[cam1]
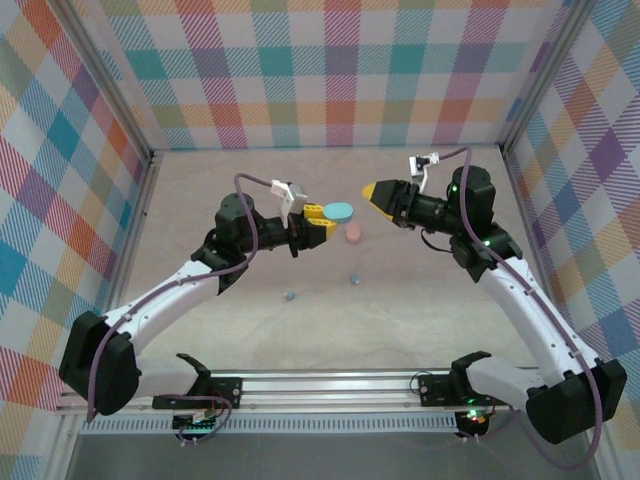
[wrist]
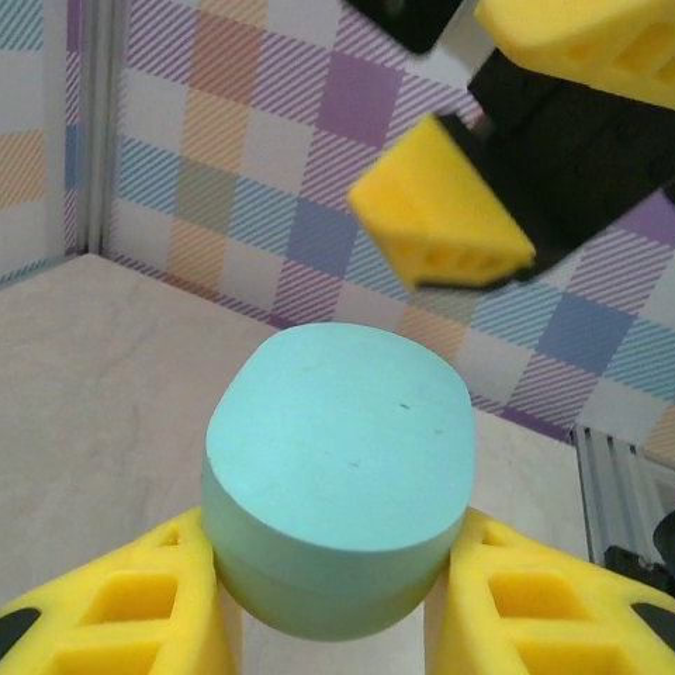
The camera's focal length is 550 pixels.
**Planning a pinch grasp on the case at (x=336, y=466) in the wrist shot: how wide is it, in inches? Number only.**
1.4

